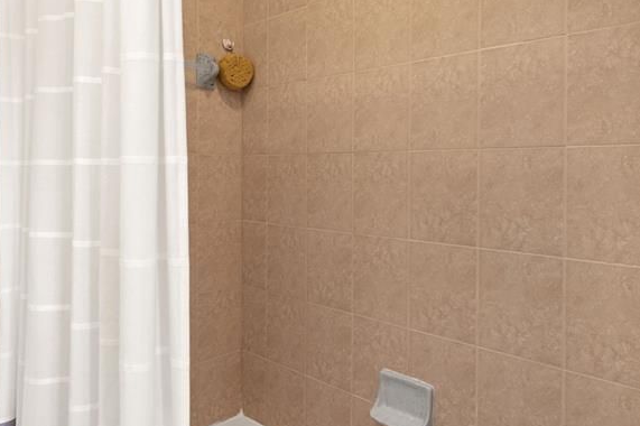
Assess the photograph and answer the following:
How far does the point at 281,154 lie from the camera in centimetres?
171

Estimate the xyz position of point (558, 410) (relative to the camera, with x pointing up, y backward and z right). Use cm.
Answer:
(-44, -114, 54)

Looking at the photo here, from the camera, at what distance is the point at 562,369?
1126 millimetres

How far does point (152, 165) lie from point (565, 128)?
2.91 feet

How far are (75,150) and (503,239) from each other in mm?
957

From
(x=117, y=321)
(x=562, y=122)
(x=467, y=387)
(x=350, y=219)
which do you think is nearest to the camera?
(x=117, y=321)

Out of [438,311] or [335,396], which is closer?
[438,311]

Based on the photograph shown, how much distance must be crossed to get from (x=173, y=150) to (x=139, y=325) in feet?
0.88

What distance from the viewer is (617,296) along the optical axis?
3.42 ft

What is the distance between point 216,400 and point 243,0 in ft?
4.92

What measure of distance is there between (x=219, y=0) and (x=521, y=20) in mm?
1084

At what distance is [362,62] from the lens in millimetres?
1451

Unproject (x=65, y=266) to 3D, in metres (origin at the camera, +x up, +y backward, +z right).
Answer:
(-0.10, -0.92, -0.48)

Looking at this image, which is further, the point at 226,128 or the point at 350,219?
the point at 226,128

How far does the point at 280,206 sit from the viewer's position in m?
1.73

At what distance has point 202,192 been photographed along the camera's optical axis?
1738 millimetres

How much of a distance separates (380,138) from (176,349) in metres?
0.88

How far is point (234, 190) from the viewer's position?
1.85m

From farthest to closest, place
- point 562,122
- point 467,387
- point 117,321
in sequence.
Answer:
point 467,387 → point 562,122 → point 117,321

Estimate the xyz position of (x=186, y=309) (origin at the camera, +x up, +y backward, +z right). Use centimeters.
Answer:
(-15, -78, -21)

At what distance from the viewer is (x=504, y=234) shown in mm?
1194

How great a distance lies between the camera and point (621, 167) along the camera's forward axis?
1.02m

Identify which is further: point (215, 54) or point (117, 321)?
point (215, 54)
